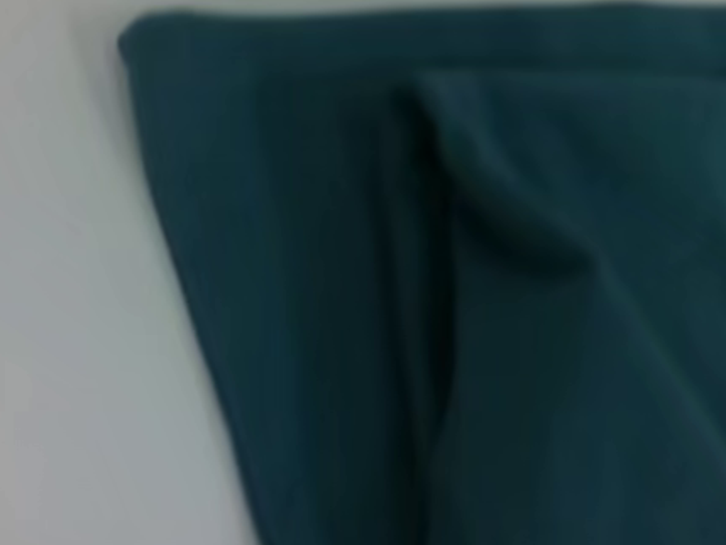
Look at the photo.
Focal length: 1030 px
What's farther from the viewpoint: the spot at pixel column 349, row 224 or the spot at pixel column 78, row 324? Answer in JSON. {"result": "spot at pixel column 349, row 224"}
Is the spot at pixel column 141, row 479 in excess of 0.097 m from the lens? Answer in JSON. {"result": true}
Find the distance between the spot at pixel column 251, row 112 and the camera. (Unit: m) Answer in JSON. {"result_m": 0.283}
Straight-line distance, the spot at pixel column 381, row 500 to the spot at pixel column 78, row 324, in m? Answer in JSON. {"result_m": 0.085}
